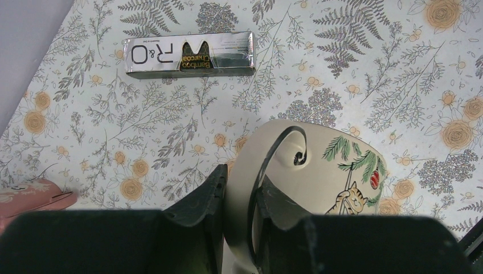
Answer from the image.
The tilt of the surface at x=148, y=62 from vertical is 89 degrees.
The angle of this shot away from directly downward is 8 degrees.
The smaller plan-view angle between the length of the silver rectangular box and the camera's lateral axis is 1 degree.
